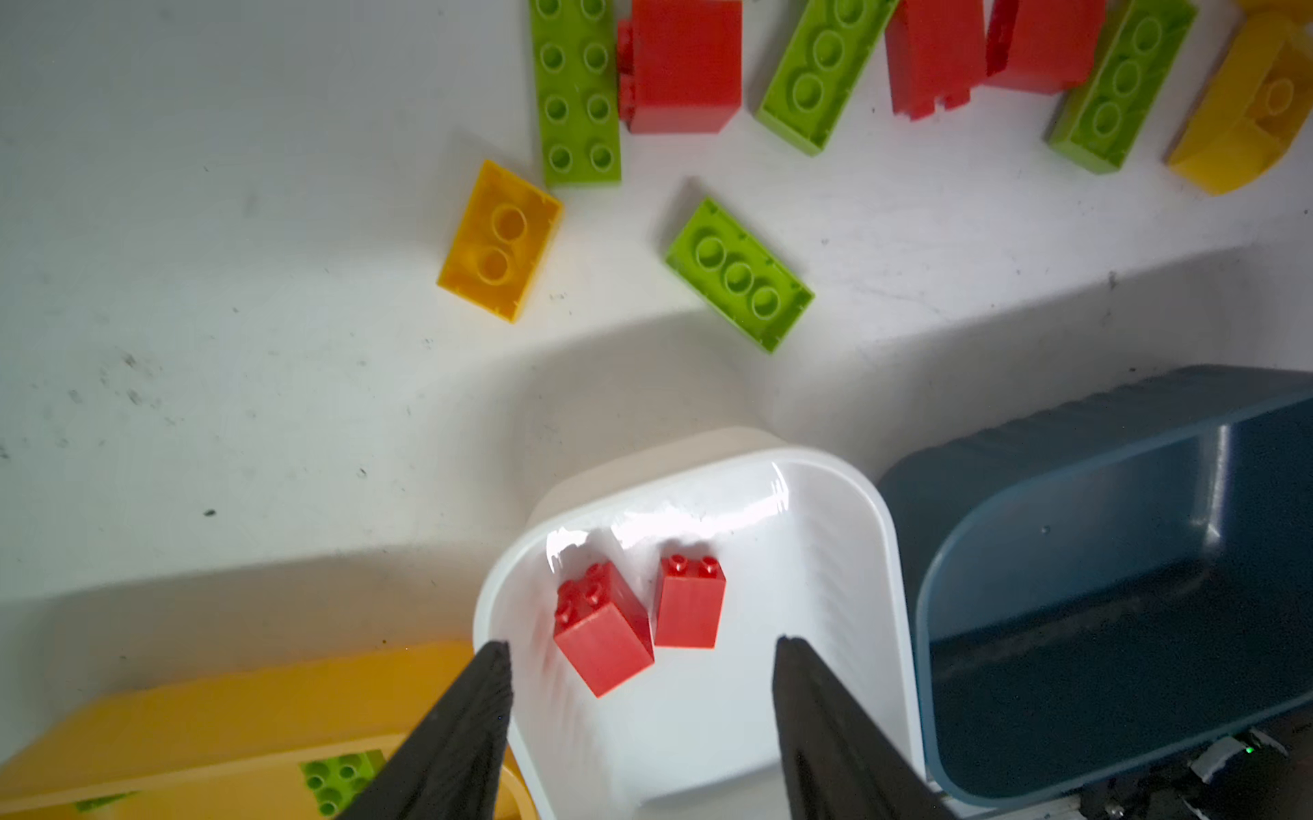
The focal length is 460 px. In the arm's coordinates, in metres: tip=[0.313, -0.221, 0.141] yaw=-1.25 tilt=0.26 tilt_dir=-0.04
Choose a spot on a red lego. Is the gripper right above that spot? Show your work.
Red lego: at (681, 38)
Going straight down, the gripper lands at: (617, 453)
Offset right in the image ~ 0.023 m
Offset up in the image ~ 0.151 m
Image right, in the arm's axes = (cos(yaw), sin(yaw)) = (cos(-1.25), sin(-1.25)) = (0.315, -0.949)
Image up, in the arm's axes = (-sin(yaw), cos(yaw)) = (0.949, 0.315)
Move = offset right * image right + offset up * image up = 0.023 * (0.315, -0.949) + 0.151 * (0.949, 0.315) = (0.151, 0.026) m
Target = tip + move = (0.313, -0.221) + (0.151, 0.026) = (0.464, -0.195) m
Distance to move = sqrt(0.151**2 + 0.026**2) = 0.153 m
Lined up (within 0.02 m)? 0.153 >= 0.02, so no
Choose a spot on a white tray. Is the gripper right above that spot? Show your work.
White tray: at (667, 747)
Going straight down, the gripper lands at: (617, 453)
Offset right in the image ~ 0.028 m
Offset up in the image ~ -0.172 m
Image right, in the arm's axes = (cos(yaw), sin(yaw)) = (cos(-1.25), sin(-1.25)) = (0.315, -0.949)
Image up, in the arm's axes = (-sin(yaw), cos(yaw)) = (0.949, 0.315)
Move = offset right * image right + offset up * image up = 0.028 * (0.315, -0.949) + (-0.172) * (0.949, 0.315) = (-0.154, -0.081) m
Target = tip + move = (0.313, -0.221) + (-0.154, -0.081) = (0.159, -0.302) m
Distance to move = sqrt((-0.154)**2 + (-0.081)**2) = 0.174 m
Lined up (within 0.02 m)? 0.174 >= 0.02, so no
